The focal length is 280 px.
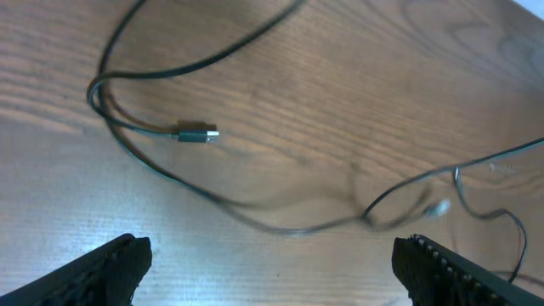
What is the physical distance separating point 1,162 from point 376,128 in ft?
1.307

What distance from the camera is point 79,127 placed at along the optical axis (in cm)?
24.4

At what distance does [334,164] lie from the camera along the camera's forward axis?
356mm

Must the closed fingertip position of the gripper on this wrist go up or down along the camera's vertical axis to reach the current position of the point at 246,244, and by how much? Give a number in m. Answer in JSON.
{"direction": "down", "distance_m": 0.069}

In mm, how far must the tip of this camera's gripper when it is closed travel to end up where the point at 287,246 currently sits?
251

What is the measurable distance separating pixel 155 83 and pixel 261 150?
129mm

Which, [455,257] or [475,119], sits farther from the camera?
[475,119]

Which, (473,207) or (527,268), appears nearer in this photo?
(473,207)

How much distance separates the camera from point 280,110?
1.056 ft

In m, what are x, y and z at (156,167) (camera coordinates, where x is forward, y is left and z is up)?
(0.271, 0.115, -0.014)

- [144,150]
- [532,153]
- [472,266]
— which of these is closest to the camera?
[472,266]

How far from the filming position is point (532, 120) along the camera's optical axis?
0.541 metres

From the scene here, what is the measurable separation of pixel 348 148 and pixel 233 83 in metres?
0.170

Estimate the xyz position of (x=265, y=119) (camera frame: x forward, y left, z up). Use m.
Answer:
(0.315, 0.010, 0.038)

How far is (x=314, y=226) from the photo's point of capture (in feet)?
1.139

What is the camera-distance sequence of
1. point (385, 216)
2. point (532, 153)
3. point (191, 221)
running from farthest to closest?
point (532, 153), point (385, 216), point (191, 221)

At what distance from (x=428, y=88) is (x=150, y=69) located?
0.390 m

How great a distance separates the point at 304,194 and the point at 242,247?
9.7 cm

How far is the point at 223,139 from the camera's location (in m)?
0.297

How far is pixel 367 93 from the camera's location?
373 mm

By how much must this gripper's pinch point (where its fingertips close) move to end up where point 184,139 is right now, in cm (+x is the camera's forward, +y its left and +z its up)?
(18.3, 9.0, 4.7)

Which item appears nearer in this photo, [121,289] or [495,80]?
[121,289]

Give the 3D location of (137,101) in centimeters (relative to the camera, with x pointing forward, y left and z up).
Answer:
(26.2, 13.0, 4.9)

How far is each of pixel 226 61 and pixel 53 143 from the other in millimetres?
176

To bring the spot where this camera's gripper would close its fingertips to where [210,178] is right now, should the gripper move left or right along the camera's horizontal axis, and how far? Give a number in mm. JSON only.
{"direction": "left", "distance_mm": 66}

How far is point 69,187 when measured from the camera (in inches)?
9.56

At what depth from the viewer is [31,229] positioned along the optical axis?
23.3cm
